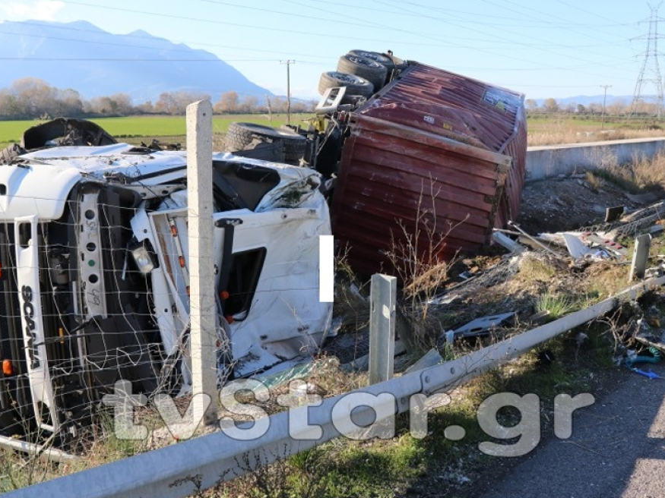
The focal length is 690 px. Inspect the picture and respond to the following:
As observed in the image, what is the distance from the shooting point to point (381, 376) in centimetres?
365

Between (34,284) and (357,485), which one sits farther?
(34,284)

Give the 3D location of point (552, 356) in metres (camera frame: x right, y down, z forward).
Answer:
(1.49, 0.73, 4.76)

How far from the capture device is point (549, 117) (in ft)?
183

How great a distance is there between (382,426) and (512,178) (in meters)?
7.87

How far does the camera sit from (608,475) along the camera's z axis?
10.9 feet

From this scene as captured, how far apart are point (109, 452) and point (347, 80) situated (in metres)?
8.26

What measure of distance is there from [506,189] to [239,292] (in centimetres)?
595

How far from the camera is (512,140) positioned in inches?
421

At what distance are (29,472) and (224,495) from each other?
86cm

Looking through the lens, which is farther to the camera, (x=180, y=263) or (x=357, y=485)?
(x=180, y=263)

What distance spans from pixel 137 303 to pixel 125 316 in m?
0.17

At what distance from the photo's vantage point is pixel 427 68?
41.2 ft

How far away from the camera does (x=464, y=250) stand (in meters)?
9.24

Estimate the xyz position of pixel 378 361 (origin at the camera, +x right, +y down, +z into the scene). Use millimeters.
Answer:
(239, 595, 3640)

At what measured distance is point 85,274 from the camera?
410 cm

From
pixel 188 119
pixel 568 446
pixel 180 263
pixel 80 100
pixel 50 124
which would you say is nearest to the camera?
pixel 188 119

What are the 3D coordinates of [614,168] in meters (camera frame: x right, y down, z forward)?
(7.50, -2.16, 18.79)

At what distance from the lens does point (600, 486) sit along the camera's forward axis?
3.24 metres

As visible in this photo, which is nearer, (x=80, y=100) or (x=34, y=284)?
(x=34, y=284)

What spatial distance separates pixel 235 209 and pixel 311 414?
7.98 ft

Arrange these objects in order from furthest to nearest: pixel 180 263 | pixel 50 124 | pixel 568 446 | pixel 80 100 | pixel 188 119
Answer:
pixel 80 100, pixel 50 124, pixel 180 263, pixel 568 446, pixel 188 119

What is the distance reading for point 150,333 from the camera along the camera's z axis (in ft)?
14.5
